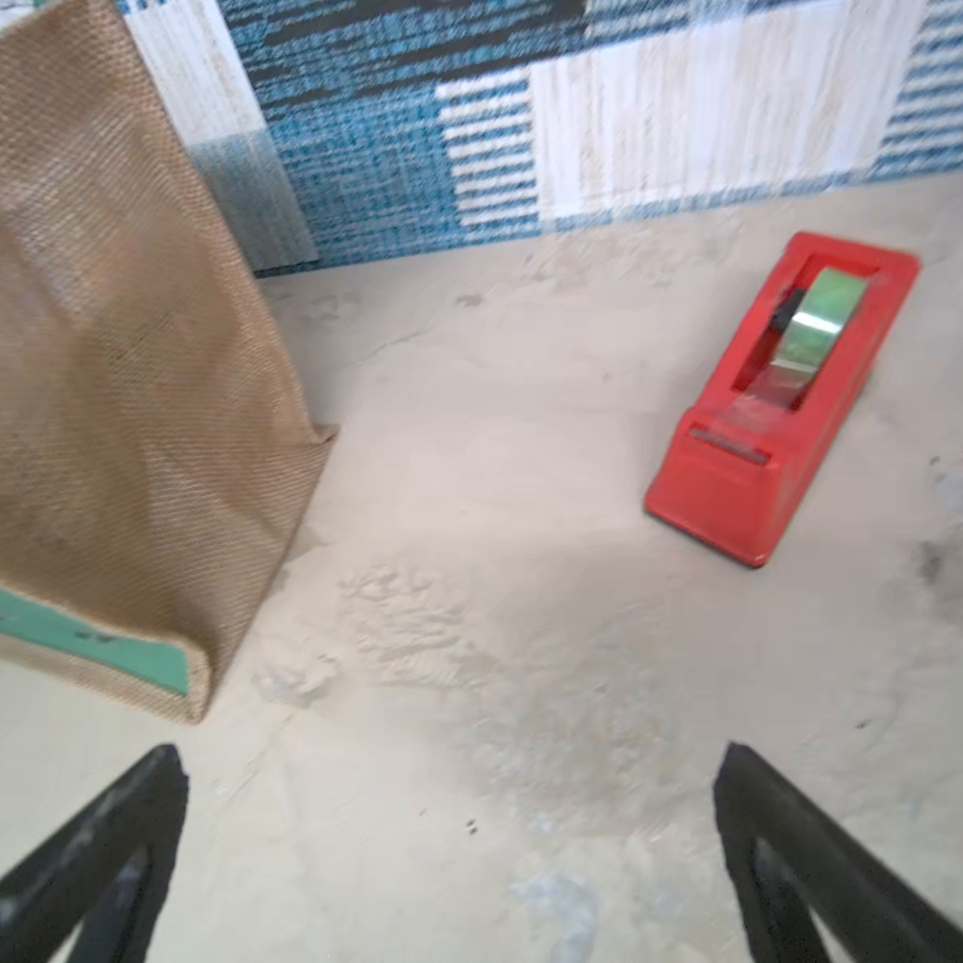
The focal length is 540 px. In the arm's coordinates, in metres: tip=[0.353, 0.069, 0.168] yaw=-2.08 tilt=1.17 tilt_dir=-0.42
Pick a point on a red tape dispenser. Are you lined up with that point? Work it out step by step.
Red tape dispenser: at (782, 400)
Spot straight below the gripper: (539, 883)
Gap right in the image: about 0.133 m
Gap up in the image: about 0.162 m
Image right, in the arm's axes = (cos(yaw), sin(yaw)) = (cos(-2.08), sin(-2.08)) = (-0.487, -0.873)
Image up, in the arm's axes = (-sin(yaw), cos(yaw)) = (0.873, -0.487)
Move = gap right * image right + gap up * image up = 0.133 * (-0.487, -0.873) + 0.162 * (0.873, -0.487) = (0.077, -0.195) m
Goal = tip + move = (0.353, 0.069) + (0.077, -0.195) = (0.430, -0.126) m
Length of the move = sqrt(0.077^2 + (-0.195)^2) = 0.210 m
Lined up (within 0.02 m)? 0.210 >= 0.02, so no
